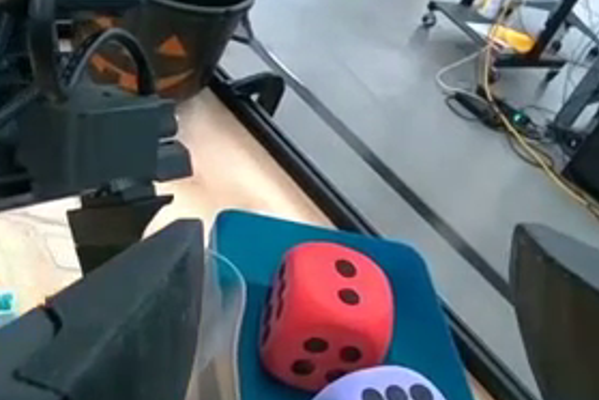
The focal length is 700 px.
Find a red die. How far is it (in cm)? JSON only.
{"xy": [329, 306], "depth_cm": 48.2}
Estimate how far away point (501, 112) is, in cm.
336.7
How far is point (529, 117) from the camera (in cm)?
355.9
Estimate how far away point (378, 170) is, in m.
2.655
